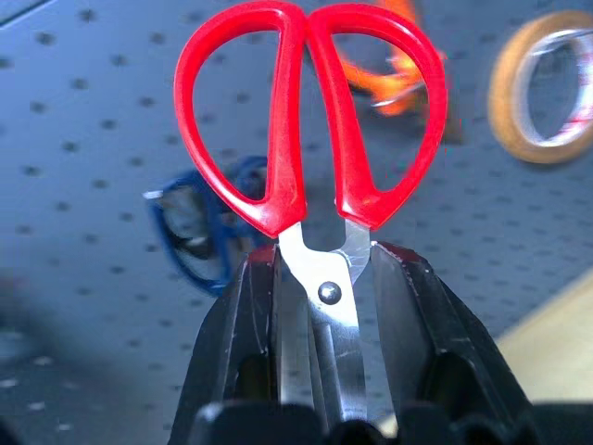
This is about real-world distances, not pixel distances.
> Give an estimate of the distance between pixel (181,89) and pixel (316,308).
I'd say 7.6 cm.
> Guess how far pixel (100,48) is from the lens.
Pixel (100,48) sits about 19.1 cm away.
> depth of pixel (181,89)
Maybe 11.0 cm.
